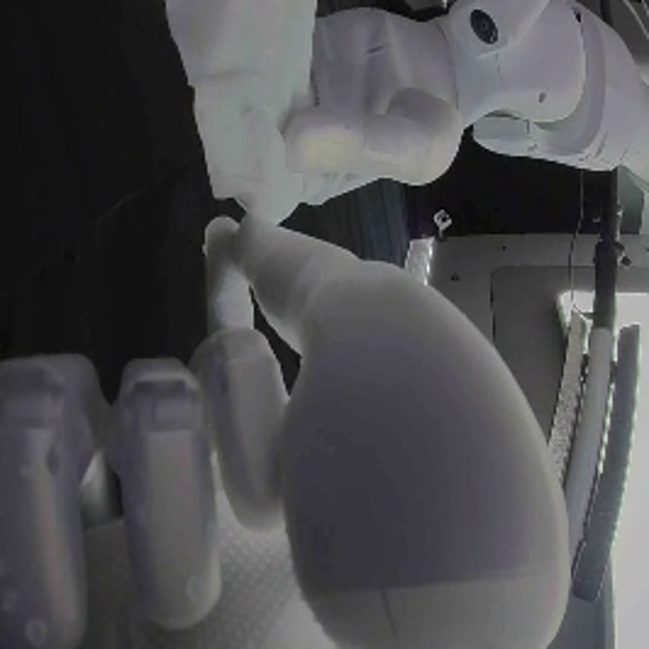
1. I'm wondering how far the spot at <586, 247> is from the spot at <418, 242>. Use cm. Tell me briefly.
They're about 147.3 cm apart.
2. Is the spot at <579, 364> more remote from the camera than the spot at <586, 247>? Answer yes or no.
No.
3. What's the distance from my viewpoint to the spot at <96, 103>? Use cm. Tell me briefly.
I'd say 43.3 cm.
